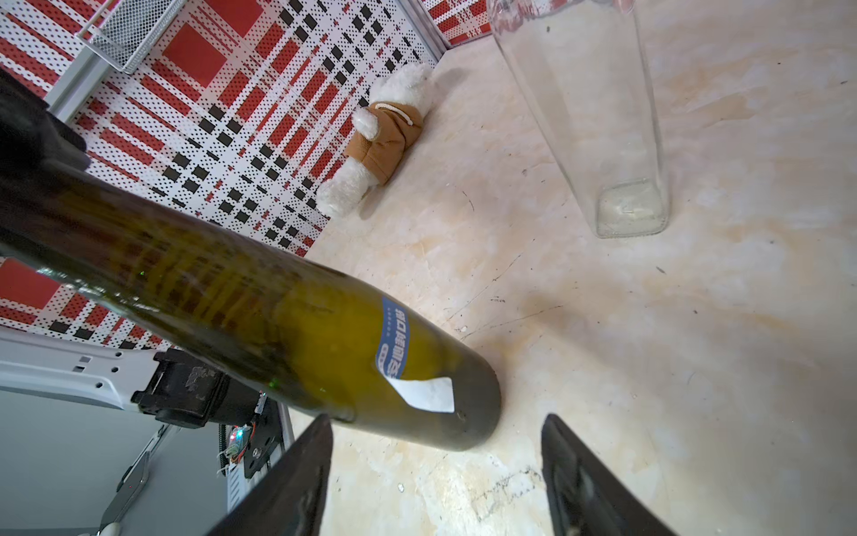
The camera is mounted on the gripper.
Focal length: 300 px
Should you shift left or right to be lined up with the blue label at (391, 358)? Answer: Left.
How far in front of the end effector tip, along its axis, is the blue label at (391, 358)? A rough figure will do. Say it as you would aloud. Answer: Six centimetres.
